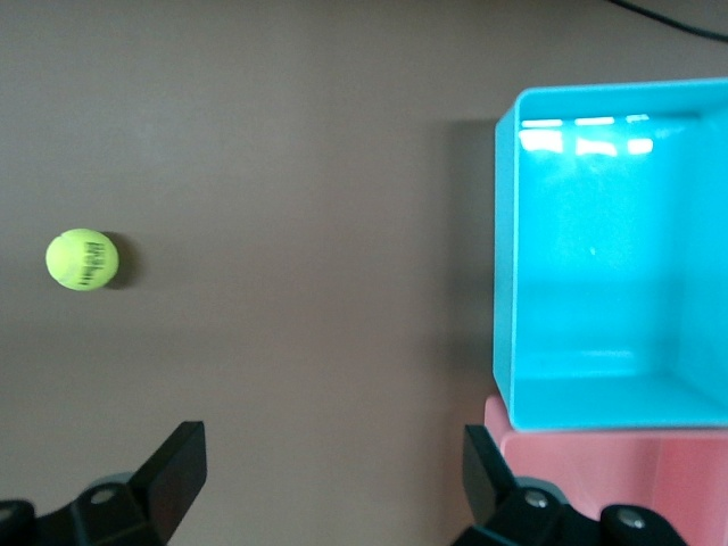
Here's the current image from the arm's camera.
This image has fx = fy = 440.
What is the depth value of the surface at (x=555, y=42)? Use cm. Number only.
48.2
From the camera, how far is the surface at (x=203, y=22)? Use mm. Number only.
475
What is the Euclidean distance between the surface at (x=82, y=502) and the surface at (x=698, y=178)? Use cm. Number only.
60.9
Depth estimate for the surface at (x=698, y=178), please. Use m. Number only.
0.490
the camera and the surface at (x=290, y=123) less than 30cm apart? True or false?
False
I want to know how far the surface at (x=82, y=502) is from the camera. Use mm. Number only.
104
